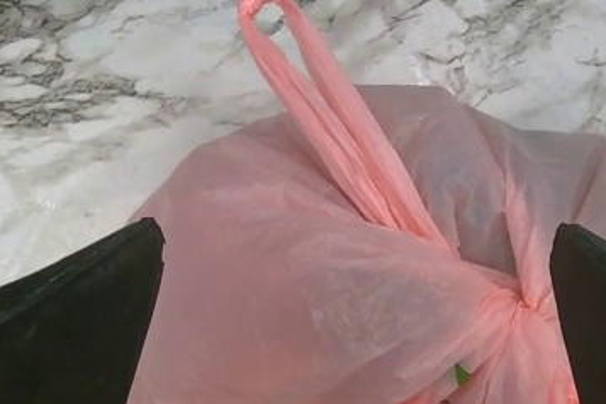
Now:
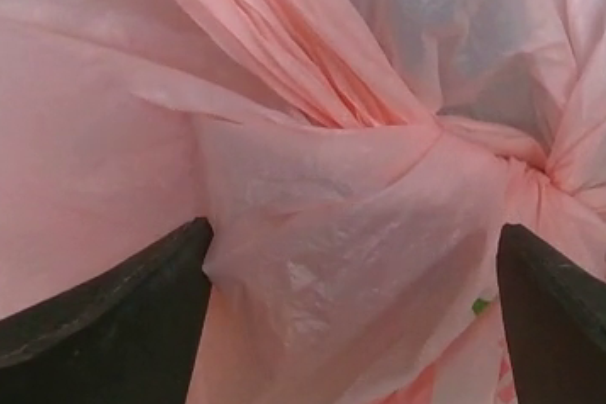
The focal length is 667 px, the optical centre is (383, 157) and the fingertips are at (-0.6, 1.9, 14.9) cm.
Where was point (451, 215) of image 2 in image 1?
[450, 289]
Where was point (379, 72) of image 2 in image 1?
[417, 207]
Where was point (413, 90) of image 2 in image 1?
[437, 224]
